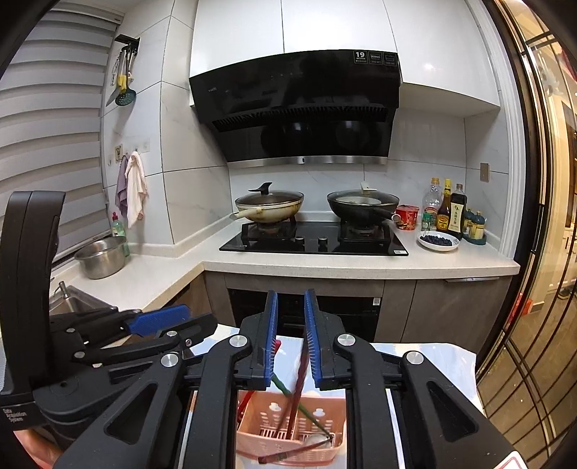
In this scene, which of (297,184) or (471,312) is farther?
(297,184)

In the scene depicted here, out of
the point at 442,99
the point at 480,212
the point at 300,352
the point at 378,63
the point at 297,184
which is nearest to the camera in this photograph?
the point at 300,352

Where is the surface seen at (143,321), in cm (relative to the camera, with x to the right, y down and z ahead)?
(-10.9, 6.4, 13.4)

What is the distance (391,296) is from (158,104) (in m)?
1.16

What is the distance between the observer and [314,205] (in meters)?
1.27

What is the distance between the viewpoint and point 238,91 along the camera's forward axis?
0.80 metres

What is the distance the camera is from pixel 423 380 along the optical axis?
5.2cm

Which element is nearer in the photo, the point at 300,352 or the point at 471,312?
the point at 300,352

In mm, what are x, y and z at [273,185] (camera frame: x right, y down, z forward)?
(-89, -281, 1283)

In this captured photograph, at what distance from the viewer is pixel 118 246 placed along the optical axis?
2.407 feet

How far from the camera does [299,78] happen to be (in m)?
0.73

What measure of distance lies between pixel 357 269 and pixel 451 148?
99.7 centimetres

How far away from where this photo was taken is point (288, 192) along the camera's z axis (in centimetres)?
104.6

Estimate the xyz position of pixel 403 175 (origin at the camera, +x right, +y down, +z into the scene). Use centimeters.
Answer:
(64.0, -33.3, 110.6)

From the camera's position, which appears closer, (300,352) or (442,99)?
(300,352)

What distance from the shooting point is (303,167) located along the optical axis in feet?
3.98

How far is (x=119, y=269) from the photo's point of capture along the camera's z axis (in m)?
0.74

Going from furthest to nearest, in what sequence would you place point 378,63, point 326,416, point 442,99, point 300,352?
1. point 442,99
2. point 378,63
3. point 300,352
4. point 326,416

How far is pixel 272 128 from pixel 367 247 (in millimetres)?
727

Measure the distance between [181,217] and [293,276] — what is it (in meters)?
0.55

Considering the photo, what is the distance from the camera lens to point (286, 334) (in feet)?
2.84

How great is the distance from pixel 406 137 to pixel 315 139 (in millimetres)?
520

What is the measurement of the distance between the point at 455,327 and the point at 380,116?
97.9 cm
